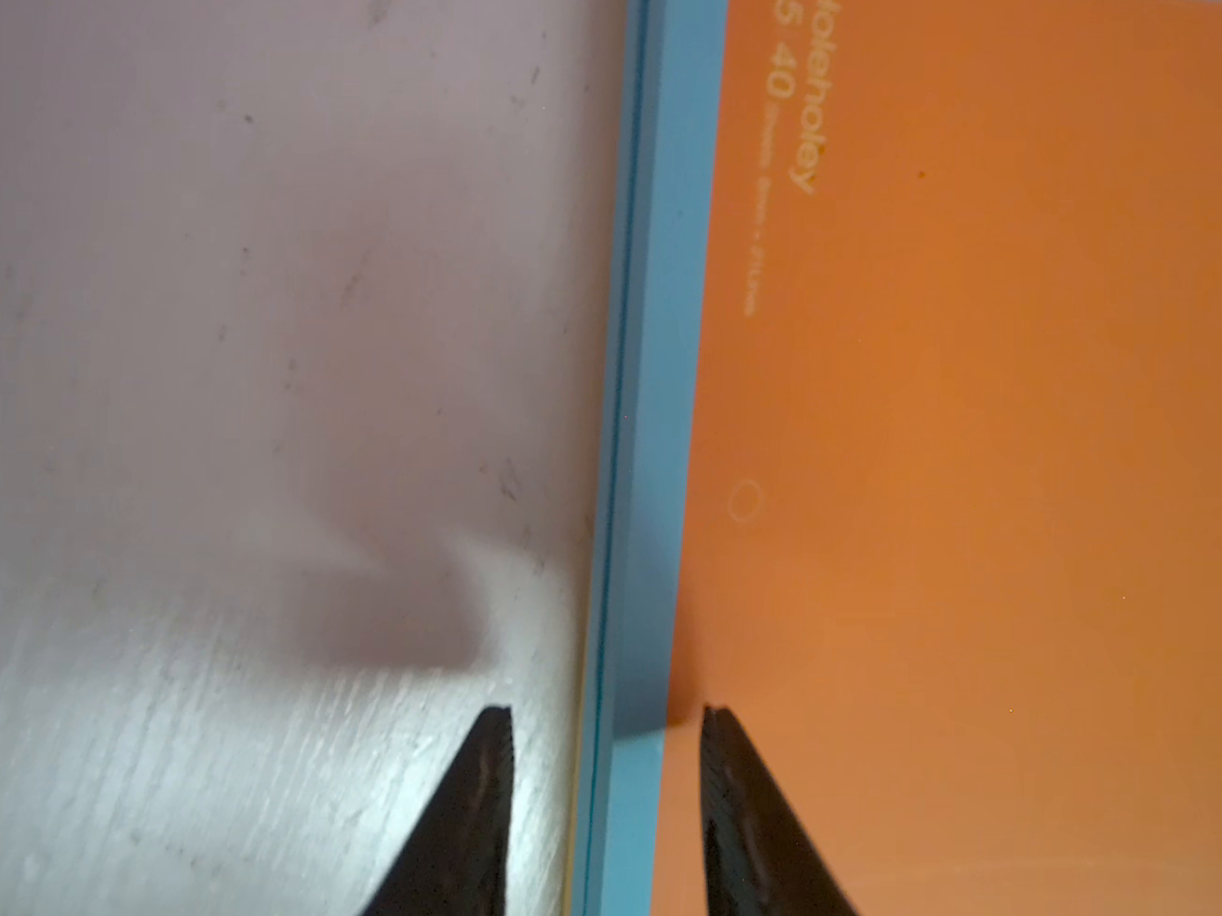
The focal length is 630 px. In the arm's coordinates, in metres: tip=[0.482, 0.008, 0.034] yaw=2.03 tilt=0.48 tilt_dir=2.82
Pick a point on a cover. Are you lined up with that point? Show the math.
Cover: at (1056, 422)
Where the gripper would land: (593, 730)
Error right in the picture ≈ 0.086 m
Error up in the picture ≈ 0.042 m
Picture right, in the arm's axes = (cos(yaw), sin(yaw)) = (cos(2.03), sin(2.03)) = (-0.443, 0.896)
Picture up, in the arm's axes = (-sin(yaw), cos(yaw)) = (-0.896, -0.443)
Move = error right × picture right + error up × picture up = 0.086 × (-0.443, 0.896) + 0.042 × (-0.896, -0.443) = (-0.076, 0.058) m
Target = tip + move = (0.482, 0.008) + (-0.076, 0.058) = (0.406, 0.066) m
Length of the move = √((-0.076)² + 0.058²) = 0.096 m
Lined up (within 0.02 m)? 0.096 ≥ 0.02, so no
